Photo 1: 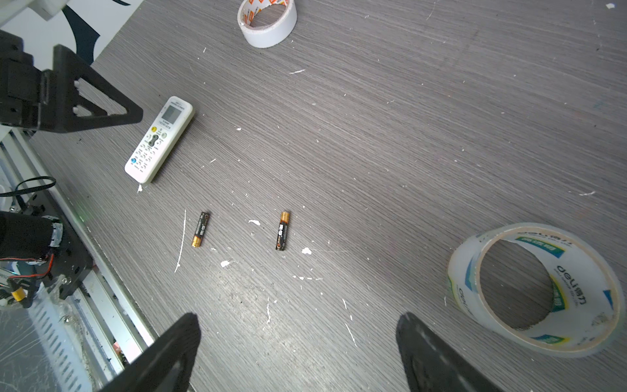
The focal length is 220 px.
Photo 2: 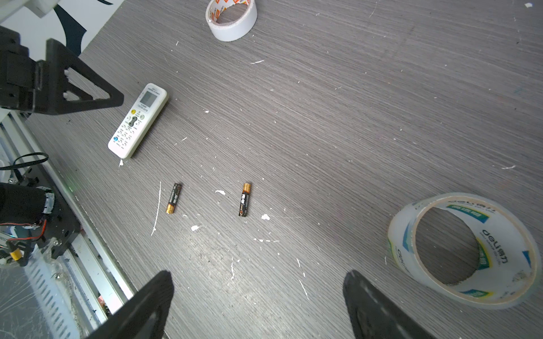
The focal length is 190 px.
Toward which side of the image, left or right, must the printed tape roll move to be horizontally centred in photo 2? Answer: Left.
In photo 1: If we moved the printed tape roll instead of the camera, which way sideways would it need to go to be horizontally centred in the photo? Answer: Left.
